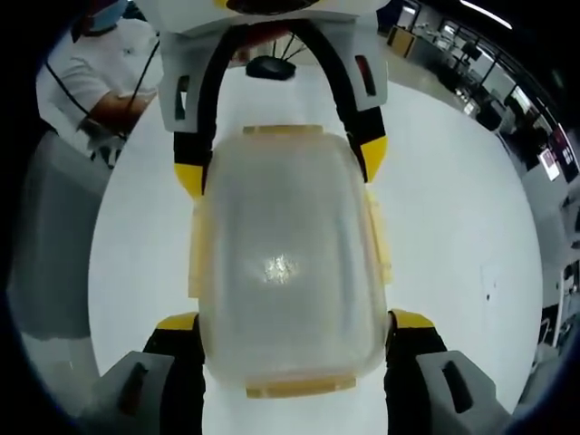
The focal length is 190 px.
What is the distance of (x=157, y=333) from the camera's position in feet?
0.21

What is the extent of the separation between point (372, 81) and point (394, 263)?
169 millimetres

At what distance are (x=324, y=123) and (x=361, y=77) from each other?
17.4cm

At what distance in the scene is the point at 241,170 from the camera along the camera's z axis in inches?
5.07

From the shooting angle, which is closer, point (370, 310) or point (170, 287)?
point (370, 310)

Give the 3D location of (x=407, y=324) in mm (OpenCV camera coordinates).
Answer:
(61, 54, 79)

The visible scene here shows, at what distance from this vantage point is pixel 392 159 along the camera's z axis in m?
0.23

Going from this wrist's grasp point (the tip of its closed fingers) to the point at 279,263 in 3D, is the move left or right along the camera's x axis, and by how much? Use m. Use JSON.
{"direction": "left", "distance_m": 0.019}

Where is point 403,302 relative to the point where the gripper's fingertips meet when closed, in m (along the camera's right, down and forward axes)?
(0.104, 0.028, 0.037)

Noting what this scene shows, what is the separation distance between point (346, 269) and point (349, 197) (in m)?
0.05

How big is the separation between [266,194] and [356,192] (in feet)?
0.20

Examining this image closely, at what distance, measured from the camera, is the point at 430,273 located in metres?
0.18

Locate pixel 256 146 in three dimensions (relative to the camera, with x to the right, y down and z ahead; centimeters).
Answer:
(-2.8, -5.8, 13.7)

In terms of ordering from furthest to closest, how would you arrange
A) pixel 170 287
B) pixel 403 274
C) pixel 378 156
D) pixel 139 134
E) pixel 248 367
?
pixel 139 134 > pixel 403 274 > pixel 170 287 > pixel 378 156 > pixel 248 367

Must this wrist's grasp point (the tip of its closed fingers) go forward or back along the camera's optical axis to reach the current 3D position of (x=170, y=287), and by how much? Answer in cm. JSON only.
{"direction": "forward", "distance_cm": 2.6}

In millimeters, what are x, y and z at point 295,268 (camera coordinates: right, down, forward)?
(2, 27, 110)

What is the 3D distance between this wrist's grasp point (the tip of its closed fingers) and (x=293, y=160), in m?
0.10

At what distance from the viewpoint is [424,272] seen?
176mm

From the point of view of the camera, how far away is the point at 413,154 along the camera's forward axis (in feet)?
0.79

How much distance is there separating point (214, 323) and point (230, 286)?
0.95 inches

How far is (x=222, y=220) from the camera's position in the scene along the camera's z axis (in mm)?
118

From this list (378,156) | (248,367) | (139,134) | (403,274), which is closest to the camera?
(248,367)

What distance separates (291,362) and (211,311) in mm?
55

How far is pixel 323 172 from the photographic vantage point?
0.13 metres

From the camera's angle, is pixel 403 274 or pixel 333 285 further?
pixel 403 274

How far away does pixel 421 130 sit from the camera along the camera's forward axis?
26.8cm

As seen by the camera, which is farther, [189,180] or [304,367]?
[189,180]
